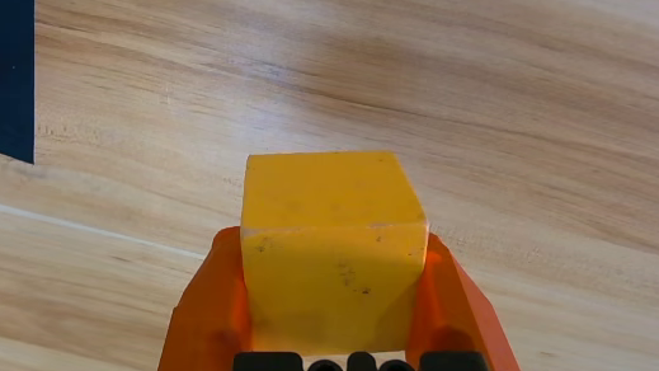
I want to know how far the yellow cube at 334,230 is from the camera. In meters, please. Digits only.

0.117

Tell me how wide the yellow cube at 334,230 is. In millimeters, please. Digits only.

44

